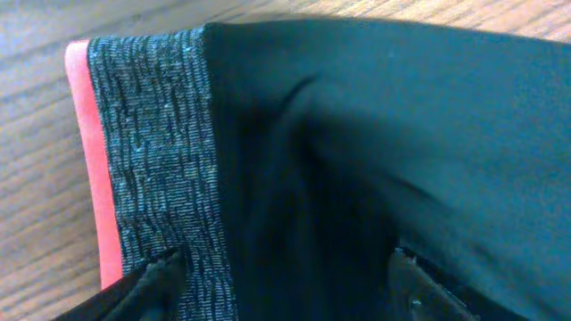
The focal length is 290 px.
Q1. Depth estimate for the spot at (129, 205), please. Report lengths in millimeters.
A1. It's roughly 92mm from the lens.

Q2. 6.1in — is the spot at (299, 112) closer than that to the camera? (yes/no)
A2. yes

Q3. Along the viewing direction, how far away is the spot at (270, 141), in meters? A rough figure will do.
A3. About 0.10m.

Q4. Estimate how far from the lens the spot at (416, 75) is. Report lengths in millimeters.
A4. Estimated at 107mm.

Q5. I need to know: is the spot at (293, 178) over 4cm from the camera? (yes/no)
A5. yes

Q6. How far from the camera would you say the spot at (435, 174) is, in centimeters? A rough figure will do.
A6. Roughly 10cm from the viewpoint.

